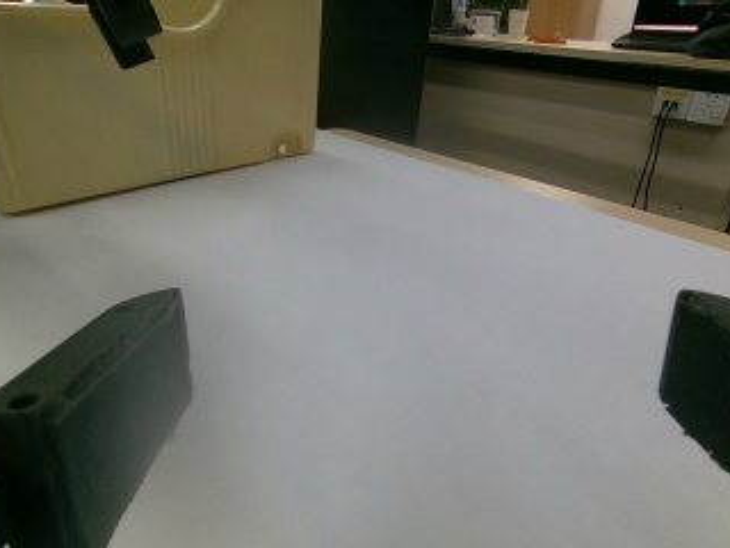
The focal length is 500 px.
[request] I need to know which of the spot at [23, 272] and the bin at [103, 103] is farther from the camera.
[reply] The bin at [103, 103].
[request] i need the depth for the spot at [3, 266]
Report lengths in m.
[reply] 0.348 m.
[request] Is the spot at [571, 396] nearer the camera than the spot at [443, 126], or is it the reverse?
[reply] The spot at [571, 396].
[request] Please report the distance between the lens and the spot at [664, 147]. Report lengths in m.
[reply] 1.311 m.
[request] Say whether the spot at [441, 117] is located less than 3 m from the camera that shot this.
[reply] Yes.
